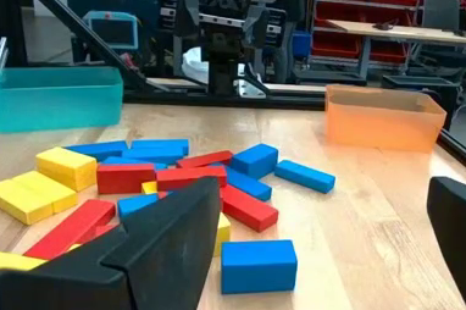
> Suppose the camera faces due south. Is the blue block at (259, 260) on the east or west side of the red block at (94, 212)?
west
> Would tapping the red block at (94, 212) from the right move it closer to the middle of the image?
no
